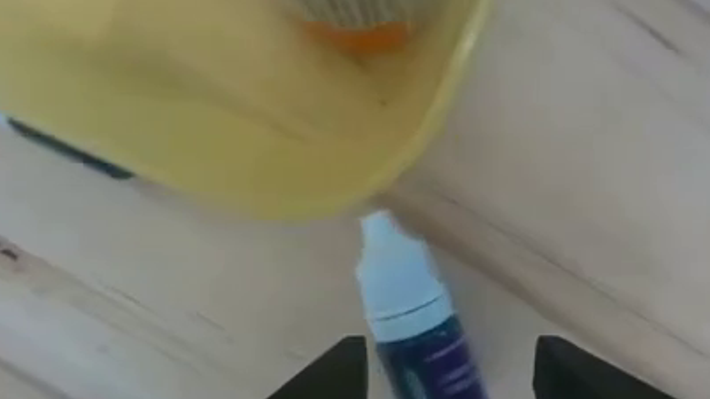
Q1. gripper to the small bottle seen at x=416, y=327 move?? left right up down fwd back
A1. left 6 millimeters, up 1 millimeter and forward 12 millimeters

Q2. In the gripper's own frame, what is the left/right and up/down move toward the yellow tray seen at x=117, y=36?
A2. left 71 millimeters and up 57 millimeters

Q3. With 60 millimeters more along my pointing direction, would I still be short of the yellow tray? (Y/N)
A3. N

